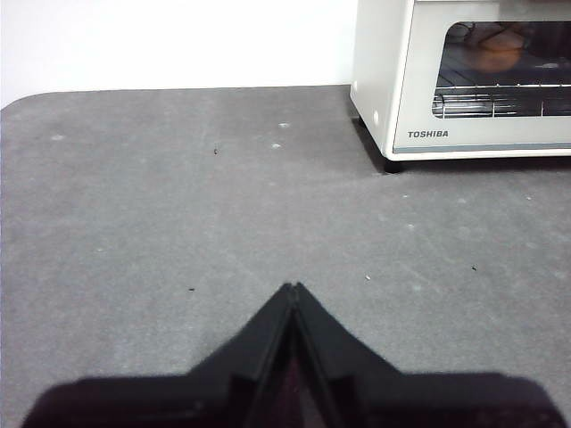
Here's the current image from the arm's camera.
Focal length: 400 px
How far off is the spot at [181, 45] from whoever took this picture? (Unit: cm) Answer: about 68.7 cm
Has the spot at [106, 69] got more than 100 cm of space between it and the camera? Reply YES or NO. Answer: NO
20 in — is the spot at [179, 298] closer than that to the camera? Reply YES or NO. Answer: YES
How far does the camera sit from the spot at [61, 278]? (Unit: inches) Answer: about 12.2 in
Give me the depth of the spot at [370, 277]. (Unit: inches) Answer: about 12.3 in
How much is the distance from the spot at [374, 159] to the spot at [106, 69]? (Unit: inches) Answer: about 19.7 in
